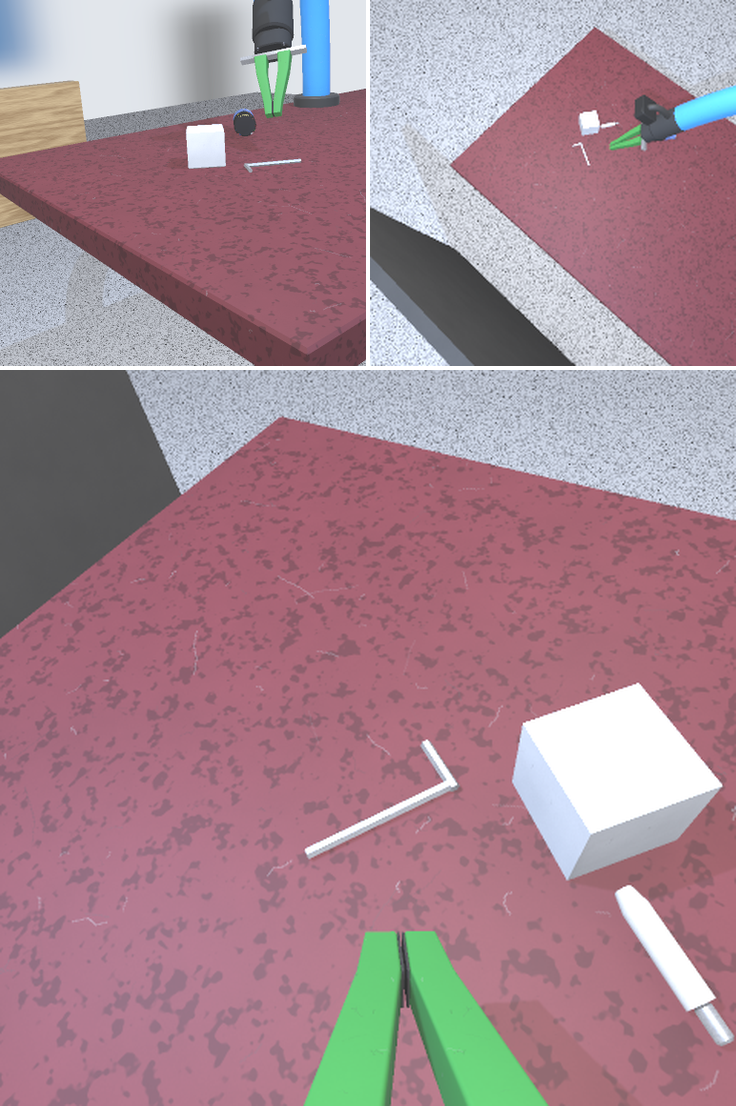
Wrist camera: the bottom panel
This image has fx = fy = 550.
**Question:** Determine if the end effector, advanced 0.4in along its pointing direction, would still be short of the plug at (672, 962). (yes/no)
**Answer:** Yes.

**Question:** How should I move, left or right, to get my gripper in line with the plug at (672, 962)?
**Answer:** right

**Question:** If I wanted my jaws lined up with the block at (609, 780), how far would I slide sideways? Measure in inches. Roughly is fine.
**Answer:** right by 3

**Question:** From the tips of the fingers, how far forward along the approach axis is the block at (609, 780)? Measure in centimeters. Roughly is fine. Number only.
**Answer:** 3

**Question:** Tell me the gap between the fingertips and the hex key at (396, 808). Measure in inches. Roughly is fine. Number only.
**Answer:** 3

